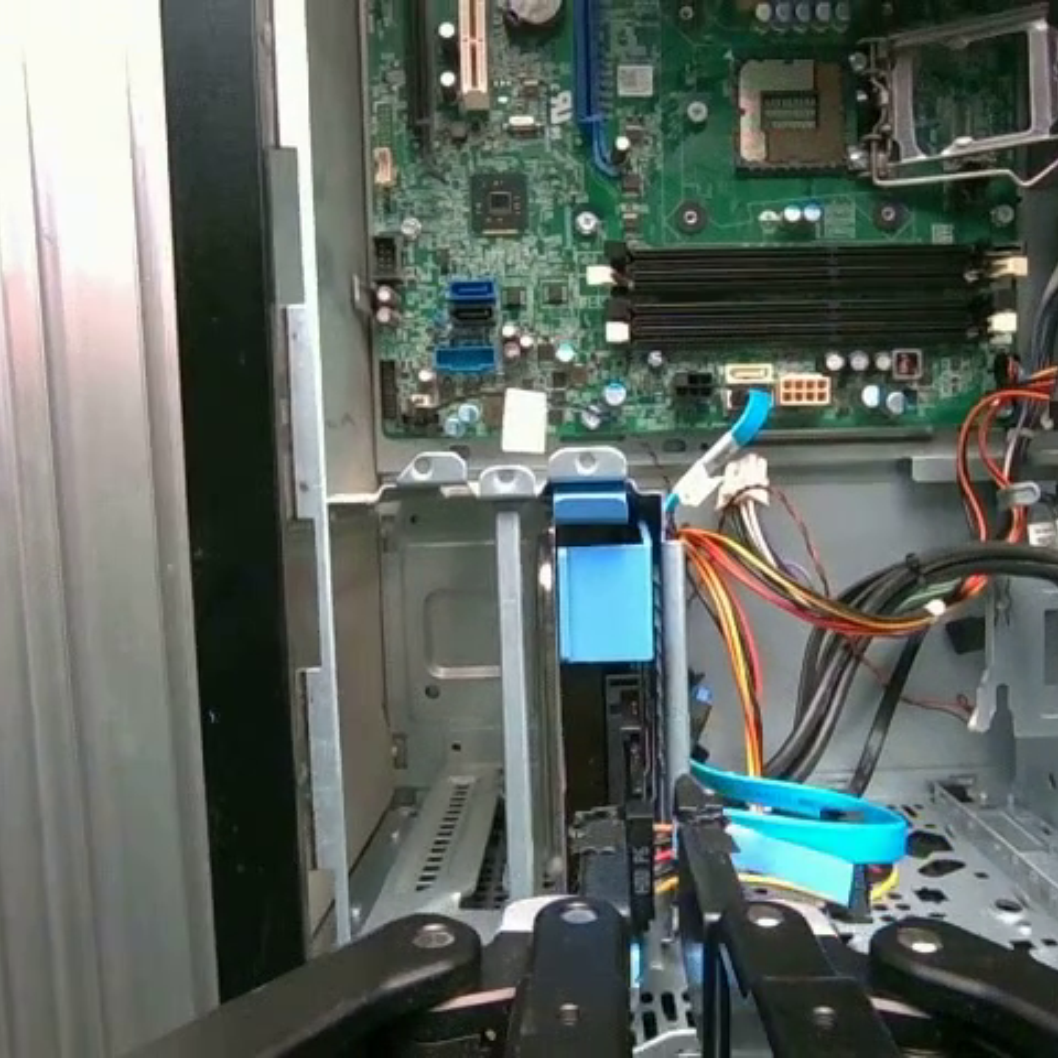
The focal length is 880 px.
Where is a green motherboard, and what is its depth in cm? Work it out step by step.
Location: (622, 221)
Edge pixels: (373, 219), (1015, 219)
Size in the image = 1015 − 373 = 642 px
Actual size ≈ 24.2 cm
Distance = focal length × actual size / size in the image = 880 × 24.2 / 642 = 33.2 cm
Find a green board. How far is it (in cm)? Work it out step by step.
Location: (671, 67)
Edge pixels: (373, 219), (1010, 219)
Size in the image = 1010 − 373 = 637 px
Actual size ≈ 24.0 cm
Distance = focal length × actual size / size in the image = 880 × 24.0 / 637 = 33.2 cm
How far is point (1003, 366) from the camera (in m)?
0.325
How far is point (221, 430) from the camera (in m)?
0.175
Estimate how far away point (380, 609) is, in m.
0.343
